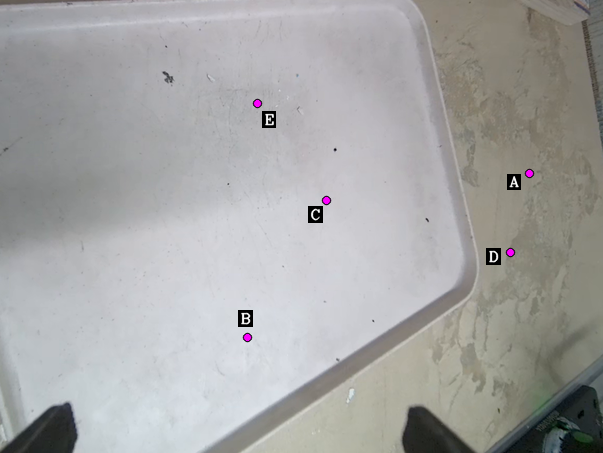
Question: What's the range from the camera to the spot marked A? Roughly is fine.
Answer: 463 mm

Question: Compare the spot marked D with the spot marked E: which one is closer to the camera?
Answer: the spot marked E

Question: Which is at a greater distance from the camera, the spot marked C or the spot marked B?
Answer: the spot marked C

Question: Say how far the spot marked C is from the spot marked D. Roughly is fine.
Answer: 259 mm

